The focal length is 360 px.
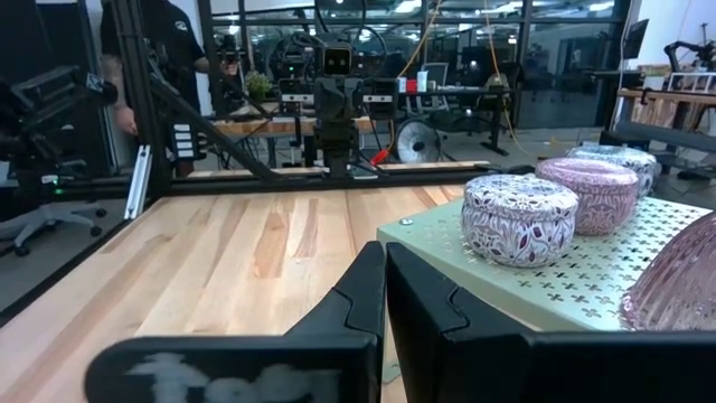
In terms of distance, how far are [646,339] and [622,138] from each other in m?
3.750

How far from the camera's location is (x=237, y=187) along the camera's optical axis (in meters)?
0.747

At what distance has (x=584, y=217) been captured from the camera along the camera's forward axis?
232 mm

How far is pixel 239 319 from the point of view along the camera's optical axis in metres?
0.373

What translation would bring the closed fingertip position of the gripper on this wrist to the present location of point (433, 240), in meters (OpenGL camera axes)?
(0.039, -0.008, -0.128)

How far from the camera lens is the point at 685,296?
140mm

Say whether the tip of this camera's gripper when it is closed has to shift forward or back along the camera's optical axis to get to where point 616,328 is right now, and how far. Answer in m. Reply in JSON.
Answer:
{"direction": "forward", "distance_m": 0.046}

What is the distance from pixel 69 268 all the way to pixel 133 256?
7.4 centimetres

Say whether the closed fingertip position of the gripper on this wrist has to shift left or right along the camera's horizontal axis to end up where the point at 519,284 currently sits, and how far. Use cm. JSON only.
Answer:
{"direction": "right", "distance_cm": 7.4}

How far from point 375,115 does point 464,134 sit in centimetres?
482.5

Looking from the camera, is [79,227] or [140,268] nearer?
[140,268]

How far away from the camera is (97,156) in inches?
116.73

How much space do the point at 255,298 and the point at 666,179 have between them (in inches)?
155.82

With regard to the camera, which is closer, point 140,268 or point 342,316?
point 342,316

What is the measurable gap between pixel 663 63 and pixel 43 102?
14.748 ft

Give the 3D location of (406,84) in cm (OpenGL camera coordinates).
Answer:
(52.0, 119.3, -378.8)

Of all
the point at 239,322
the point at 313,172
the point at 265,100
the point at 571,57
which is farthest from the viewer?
the point at 571,57

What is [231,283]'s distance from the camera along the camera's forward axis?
17.18 inches

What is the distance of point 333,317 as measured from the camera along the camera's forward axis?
0.063 metres

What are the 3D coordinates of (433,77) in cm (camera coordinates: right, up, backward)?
(86.5, 136.6, -409.4)

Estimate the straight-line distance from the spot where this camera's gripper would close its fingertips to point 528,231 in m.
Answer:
0.113

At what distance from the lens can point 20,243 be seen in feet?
7.873

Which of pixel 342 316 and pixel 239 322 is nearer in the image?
pixel 342 316

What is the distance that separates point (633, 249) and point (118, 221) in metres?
0.790

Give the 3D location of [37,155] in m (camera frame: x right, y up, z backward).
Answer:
(-0.627, 0.087, -0.707)

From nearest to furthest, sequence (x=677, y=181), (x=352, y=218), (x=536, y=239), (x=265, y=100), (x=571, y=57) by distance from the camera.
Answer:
(x=536, y=239)
(x=352, y=218)
(x=265, y=100)
(x=677, y=181)
(x=571, y=57)

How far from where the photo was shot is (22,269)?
82.93 inches
